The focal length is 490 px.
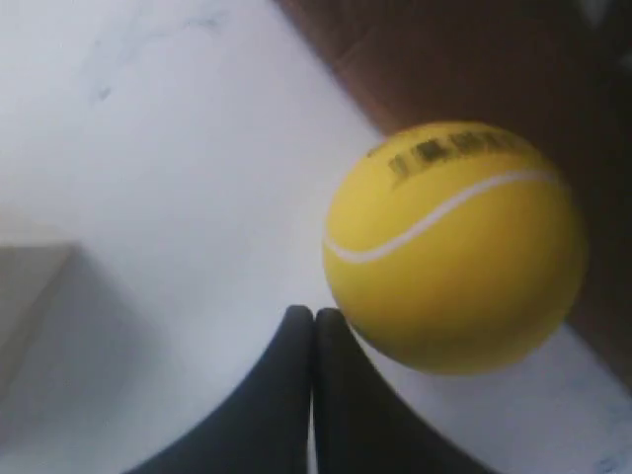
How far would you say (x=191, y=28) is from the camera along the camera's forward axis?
0.143 meters

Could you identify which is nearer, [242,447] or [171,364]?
[242,447]

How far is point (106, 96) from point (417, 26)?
3.68 inches

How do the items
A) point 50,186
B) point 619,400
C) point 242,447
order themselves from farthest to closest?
1. point 619,400
2. point 50,186
3. point 242,447

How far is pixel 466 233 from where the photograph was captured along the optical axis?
91 millimetres

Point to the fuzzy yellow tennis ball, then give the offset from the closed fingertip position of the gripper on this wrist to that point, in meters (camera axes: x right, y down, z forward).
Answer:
[454, 247], offset (0.027, -0.026, -0.029)

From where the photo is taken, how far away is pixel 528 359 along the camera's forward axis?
0.510 feet

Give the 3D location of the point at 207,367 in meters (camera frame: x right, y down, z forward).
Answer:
(-0.031, 0.044, 0.143)

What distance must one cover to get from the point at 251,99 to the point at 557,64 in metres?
0.096

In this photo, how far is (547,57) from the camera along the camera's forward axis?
15.3 cm

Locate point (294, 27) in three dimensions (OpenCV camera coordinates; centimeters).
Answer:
(-0.6, -5.7, 14.7)

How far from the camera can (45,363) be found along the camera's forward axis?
0.449 feet

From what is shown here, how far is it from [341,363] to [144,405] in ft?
0.258

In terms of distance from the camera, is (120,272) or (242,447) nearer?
(242,447)

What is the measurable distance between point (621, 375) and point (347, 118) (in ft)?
0.397

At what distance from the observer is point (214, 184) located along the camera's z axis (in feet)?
0.472

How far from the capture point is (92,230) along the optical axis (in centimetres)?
13.9

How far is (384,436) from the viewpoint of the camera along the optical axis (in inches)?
2.65
